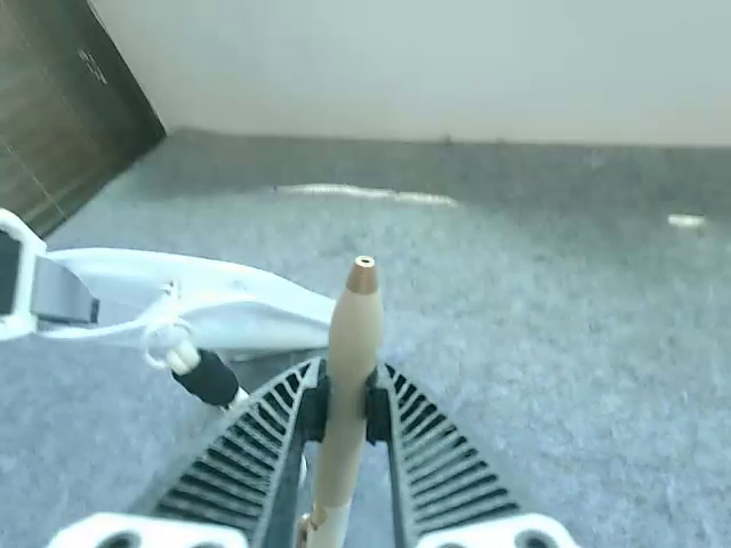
distance from the point at (110,494) to the point at (584,259) (mm): 404
nearer of the point at (511,79) and the point at (348,316): point at (348,316)
the point at (275,163) distance from lens (mm): 667
extra depth of the point at (154,225) over the point at (584,259) (mm): 199
closest between the point at (345,444) and the point at (110,494): point at (345,444)
